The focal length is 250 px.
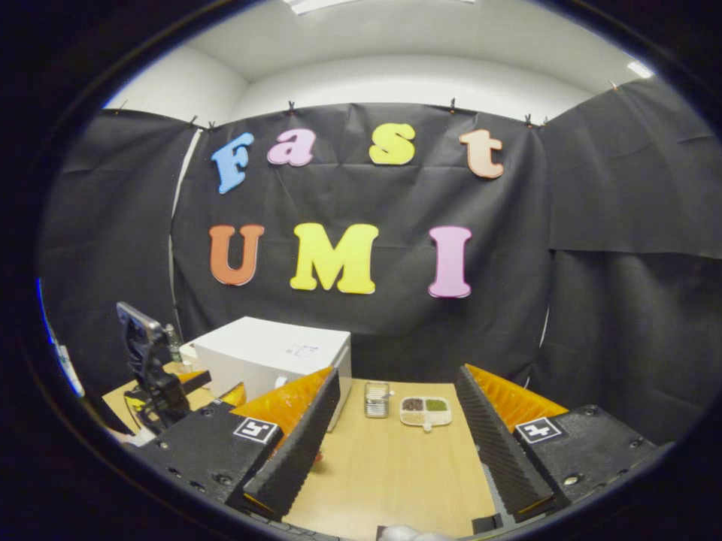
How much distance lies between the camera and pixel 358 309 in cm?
97.9

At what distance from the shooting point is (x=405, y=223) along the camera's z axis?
936mm

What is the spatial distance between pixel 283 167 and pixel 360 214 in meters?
0.473

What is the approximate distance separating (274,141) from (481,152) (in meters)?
0.979

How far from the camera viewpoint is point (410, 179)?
36.28 inches

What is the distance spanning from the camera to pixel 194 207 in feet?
3.381

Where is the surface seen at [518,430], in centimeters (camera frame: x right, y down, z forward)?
(5.6, 6.8, 5.5)

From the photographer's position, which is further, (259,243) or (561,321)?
(259,243)

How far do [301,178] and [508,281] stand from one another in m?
1.024

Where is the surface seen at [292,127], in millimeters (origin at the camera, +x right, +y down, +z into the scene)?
(-370, -807, 969)

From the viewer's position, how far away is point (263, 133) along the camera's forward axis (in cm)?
98.2

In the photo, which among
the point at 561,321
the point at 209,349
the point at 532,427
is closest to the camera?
the point at 532,427

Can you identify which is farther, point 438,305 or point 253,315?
point 253,315

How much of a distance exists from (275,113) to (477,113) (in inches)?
40.58

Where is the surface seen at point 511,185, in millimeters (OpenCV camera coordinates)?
(599, -408, 788)

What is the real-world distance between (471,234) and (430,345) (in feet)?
1.765

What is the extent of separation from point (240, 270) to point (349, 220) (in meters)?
0.584

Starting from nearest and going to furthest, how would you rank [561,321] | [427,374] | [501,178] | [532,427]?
[532,427] → [561,321] → [501,178] → [427,374]

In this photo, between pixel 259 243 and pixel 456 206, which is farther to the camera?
pixel 259 243

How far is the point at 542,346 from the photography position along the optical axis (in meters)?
0.749

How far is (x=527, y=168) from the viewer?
30.21 inches

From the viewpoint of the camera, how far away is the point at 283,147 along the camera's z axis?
97.7 cm

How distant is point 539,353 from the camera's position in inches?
30.18
